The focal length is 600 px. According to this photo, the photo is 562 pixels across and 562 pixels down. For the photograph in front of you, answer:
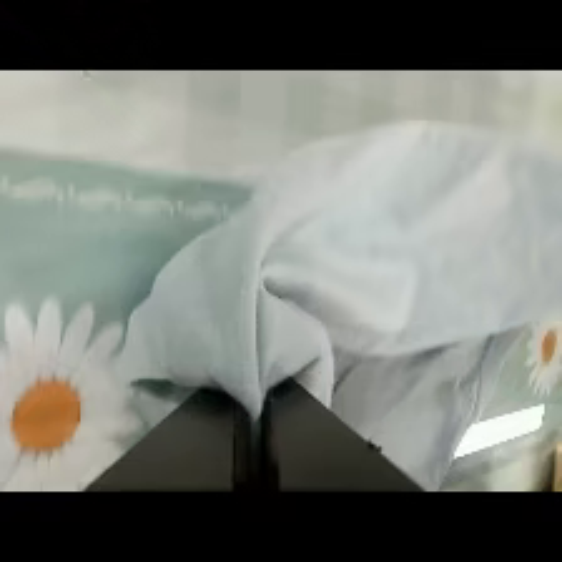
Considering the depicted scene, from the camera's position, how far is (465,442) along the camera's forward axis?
62.4cm

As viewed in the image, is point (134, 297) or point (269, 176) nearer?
point (134, 297)

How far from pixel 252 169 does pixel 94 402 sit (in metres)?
0.18

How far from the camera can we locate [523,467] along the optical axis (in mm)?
713

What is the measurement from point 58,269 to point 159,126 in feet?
0.34

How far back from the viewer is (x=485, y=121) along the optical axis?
1.904 feet

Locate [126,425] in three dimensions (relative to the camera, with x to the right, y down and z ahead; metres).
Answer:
(-0.080, 0.079, 0.355)

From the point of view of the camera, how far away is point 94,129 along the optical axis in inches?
12.99

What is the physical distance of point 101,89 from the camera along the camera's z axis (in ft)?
1.08

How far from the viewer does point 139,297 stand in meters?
0.35

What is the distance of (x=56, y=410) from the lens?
0.33 metres

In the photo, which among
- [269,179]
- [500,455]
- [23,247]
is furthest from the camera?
[500,455]

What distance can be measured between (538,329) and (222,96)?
50.8 cm

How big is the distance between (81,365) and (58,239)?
2.77 inches

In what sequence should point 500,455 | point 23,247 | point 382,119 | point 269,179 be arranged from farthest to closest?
point 500,455, point 382,119, point 269,179, point 23,247

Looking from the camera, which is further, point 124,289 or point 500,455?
point 500,455

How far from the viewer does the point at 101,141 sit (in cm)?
33.3

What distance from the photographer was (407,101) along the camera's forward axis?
501mm

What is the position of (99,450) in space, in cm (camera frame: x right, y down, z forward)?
(-9.4, 9.2, 34.7)

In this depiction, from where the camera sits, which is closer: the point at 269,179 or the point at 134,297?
the point at 134,297

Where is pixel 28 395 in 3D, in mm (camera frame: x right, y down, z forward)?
(-123, 55, 317)

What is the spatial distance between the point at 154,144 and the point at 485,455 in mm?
504
